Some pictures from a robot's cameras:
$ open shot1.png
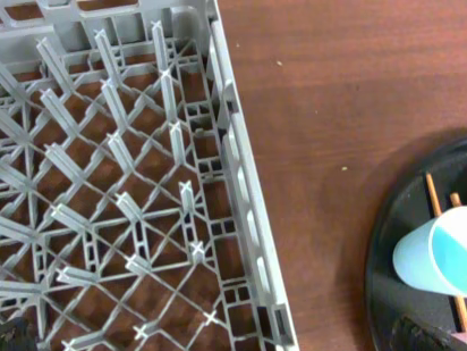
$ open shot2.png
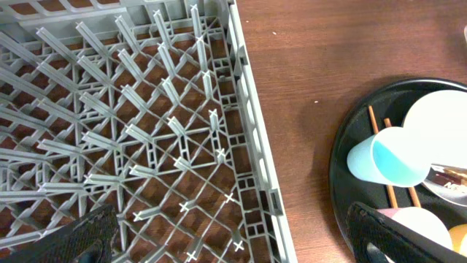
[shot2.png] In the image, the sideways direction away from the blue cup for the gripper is left.
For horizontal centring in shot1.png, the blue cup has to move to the left.
